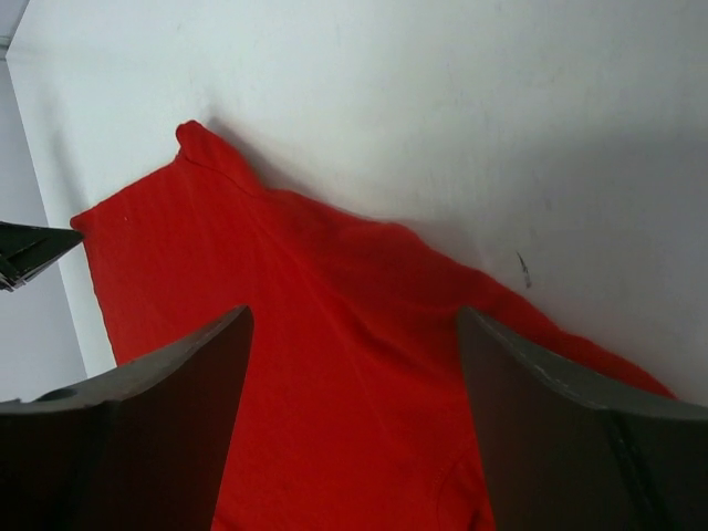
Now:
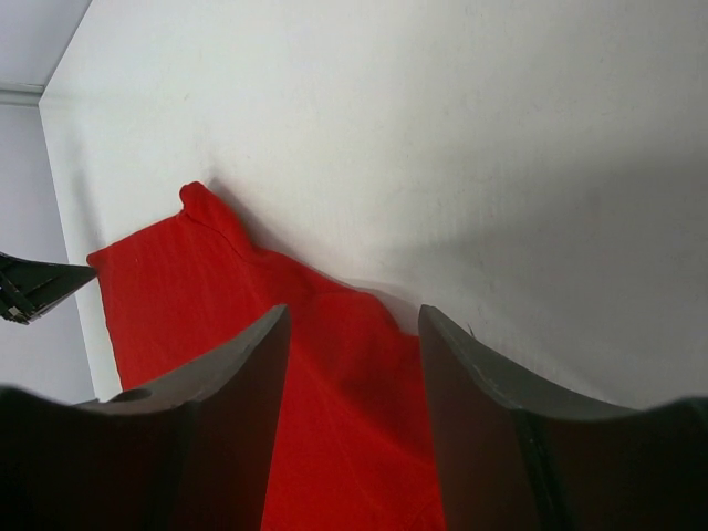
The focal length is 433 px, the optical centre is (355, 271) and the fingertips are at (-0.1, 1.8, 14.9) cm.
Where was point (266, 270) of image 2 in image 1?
[278, 210]
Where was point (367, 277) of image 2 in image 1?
[397, 208]
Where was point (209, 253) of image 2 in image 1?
[210, 200]
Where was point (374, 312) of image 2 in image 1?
[407, 243]
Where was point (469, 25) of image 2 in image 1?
out of view
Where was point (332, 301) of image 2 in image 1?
[357, 235]
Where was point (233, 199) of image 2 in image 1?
[237, 137]
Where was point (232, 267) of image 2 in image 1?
[238, 211]
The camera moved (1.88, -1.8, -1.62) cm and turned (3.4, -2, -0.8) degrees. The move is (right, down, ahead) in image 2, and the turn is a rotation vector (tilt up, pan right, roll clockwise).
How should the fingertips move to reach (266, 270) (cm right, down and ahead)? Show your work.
In image 1: (278, 210)
Lens distortion: small
With the camera's turn undone = (278, 210) rotated by (-3.4, 2, 0.8) degrees = (295, 235)
Disparity in y = 235 - 270 = -35 px
Pixels from centre = 235 - 271 = -36 px
Depth = (focal length * move down - pixels from centre * move ahead) / disparity = (433 * (-1.8) - (-36) * (-1.62)) / (-35) = (-779.4 - 58.32) / (-35) = -837.72 / (-35) = 23.9 cm
Right of the camera = (x - centre x) * depth / focal length = (266 - 355) * 23.9 / 433 = -4.9 cm
Down from the camera = (y - centre y) * depth / focal length = (270 - 271) * 23.9 / 433 = -0.1 cm
Offset = (right, down, depth) - fingertips = (-4.9, -0.1, 23.9) - (-0.1, 1.8, 14.9) = (-4.8, -1.9, 9.0) cm
Between the fingers? no
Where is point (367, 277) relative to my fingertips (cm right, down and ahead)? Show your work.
In image 1: (397, 208)
Lens distortion: small
With the camera's turn undone = (397, 208) rotated by (-3.4, 2, 0.8) degrees = (413, 235)
Disparity in x = 413 - 367 = 46 px
Pixels from centre = 413 - 355 = 58 px
Depth = (focal length * move right - pixels from centre * move ahead) / disparity = (433 * 1.88 - 58 * (-1.62)) / 46 = (814.04 - (-93.96)) / 46 = 908 / 46 = 19.7 cm
Right of the camera = (x - centre x) * depth / focal length = (367 - 355) * 19.7 / 433 = 0.5 cm
Down from the camera = (y - centre y) * depth / focal length = (277 - 271) * 19.7 / 433 = 0.3 cm
Offset = (right, down, depth) - fingertips = (0.5, 0.3, 19.7) - (-0.1, 1.8, 14.9) = (0.6, -1.5, 4.8) cm
Between the fingers? no
